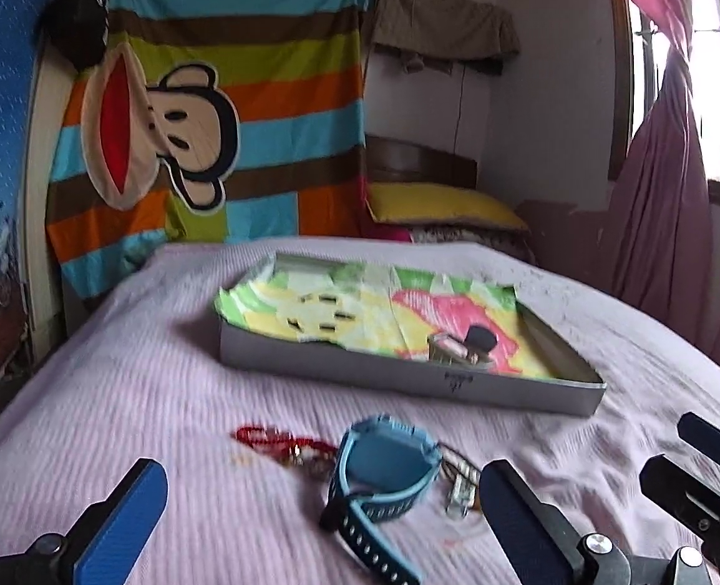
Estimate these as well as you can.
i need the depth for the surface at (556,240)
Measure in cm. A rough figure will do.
144 cm.
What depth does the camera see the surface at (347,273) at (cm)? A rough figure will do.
50 cm.
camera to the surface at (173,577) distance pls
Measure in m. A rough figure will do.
0.09 m.
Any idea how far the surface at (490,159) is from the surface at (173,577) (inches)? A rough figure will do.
84 in.
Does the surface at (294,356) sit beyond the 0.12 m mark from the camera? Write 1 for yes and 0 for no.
1
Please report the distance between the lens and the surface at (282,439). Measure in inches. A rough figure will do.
8 in.
